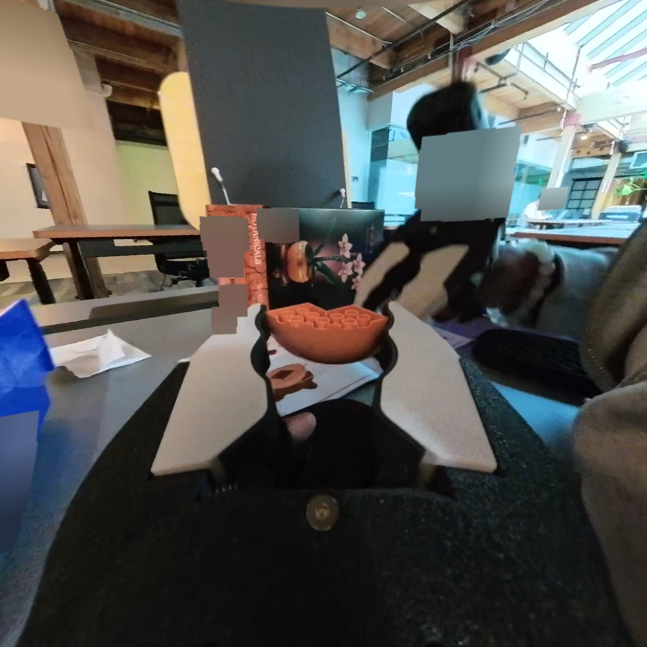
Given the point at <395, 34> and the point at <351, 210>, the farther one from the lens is the point at <395, 34>.
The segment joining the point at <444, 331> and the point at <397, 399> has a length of 17 inches.
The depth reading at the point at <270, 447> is 3 inches.
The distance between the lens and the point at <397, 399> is 3 inches.
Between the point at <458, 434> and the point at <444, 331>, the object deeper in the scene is the point at <444, 331>.
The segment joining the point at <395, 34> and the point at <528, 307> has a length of 226 inches.
